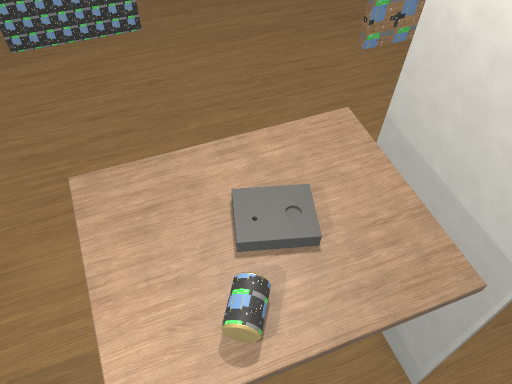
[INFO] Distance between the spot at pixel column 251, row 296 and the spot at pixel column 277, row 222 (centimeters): 19.9
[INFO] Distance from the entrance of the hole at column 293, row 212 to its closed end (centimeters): 0.8
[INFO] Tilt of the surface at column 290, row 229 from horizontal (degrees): 0
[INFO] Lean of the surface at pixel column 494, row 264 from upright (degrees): 0
